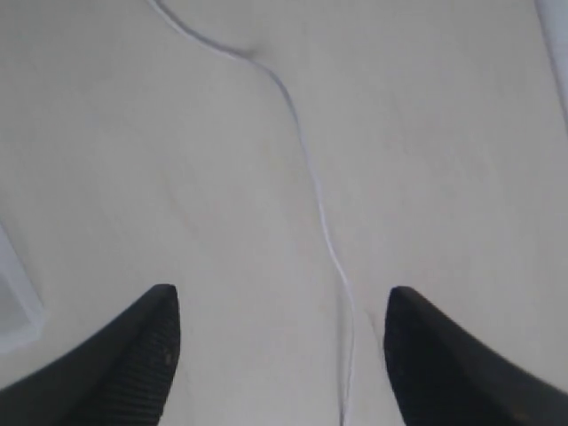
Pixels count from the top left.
How far is the spot at x=497, y=223 from where the picture was taken?
~9.4 inches
Estimate the camera's range to the spot at x=316, y=160.
~8.1 inches
How far is the spot at x=497, y=223 away from the spot at x=255, y=60?
~6.1 inches
So how far away from us is the spot at x=145, y=336 in this picture?
~3.6 inches
What's the camera's distance to the spot at x=510, y=223?
~9.5 inches
Give me the range from the camera to the spot at x=119, y=313.
~7.4 inches
I'm checking: the spot at x=255, y=60 further than 4 inches from the camera? (Y/N)
Y
What is the true 3D distance from the spot at x=145, y=336 to the spot at x=510, y=223?
~8.5 inches
